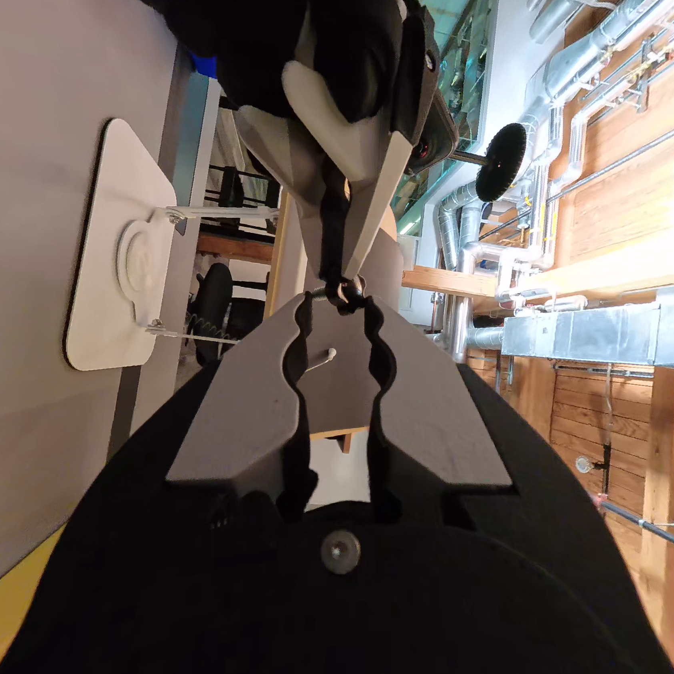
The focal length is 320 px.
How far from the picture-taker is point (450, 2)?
174.70 inches

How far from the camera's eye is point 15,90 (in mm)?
185

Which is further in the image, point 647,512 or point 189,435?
point 647,512

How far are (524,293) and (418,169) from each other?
262.7 cm

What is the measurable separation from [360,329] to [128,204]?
29.3cm

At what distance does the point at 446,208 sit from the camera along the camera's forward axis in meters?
3.735

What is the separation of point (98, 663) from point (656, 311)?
222.0 cm

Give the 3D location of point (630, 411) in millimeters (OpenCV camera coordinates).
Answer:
(2222, 551, 2448)

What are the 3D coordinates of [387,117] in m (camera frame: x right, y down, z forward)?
(0.021, -0.093, 0.133)

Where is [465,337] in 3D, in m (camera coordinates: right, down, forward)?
(1.293, -0.010, 3.239)

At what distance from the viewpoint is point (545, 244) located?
289.4 centimetres

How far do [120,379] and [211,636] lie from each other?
38.2 centimetres

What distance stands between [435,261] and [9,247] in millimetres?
4493

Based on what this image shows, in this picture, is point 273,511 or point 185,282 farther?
point 185,282

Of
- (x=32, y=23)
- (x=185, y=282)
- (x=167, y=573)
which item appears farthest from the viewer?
(x=185, y=282)

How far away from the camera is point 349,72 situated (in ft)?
0.374

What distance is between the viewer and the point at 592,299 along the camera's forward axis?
245.7cm

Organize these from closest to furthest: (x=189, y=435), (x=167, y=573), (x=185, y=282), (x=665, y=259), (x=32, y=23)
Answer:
(x=167, y=573)
(x=189, y=435)
(x=32, y=23)
(x=185, y=282)
(x=665, y=259)

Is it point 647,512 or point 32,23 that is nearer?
point 32,23

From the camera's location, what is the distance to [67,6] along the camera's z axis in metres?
0.212

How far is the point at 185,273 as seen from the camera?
0.515 m

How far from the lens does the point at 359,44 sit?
0.359 ft

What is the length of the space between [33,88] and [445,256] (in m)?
4.055
